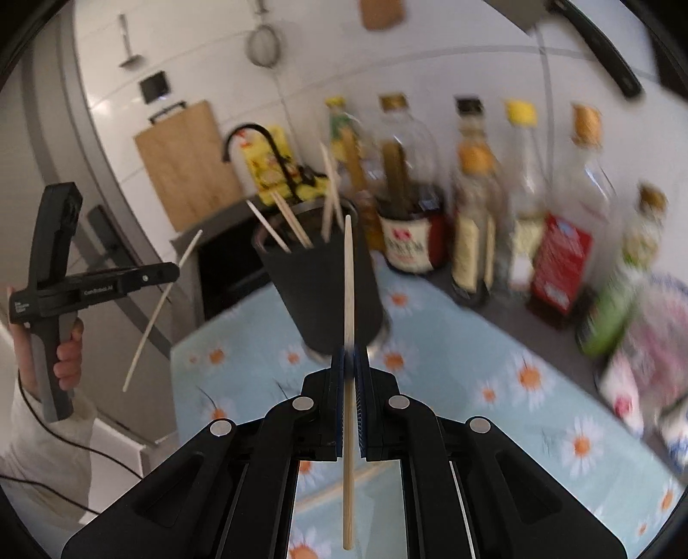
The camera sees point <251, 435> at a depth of 6.5 cm.
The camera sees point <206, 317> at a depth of 45.8 cm.
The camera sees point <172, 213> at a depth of 68.4 cm.
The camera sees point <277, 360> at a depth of 33.4 cm.
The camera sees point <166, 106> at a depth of 52.2 cm.
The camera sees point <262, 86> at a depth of 64.3 cm.
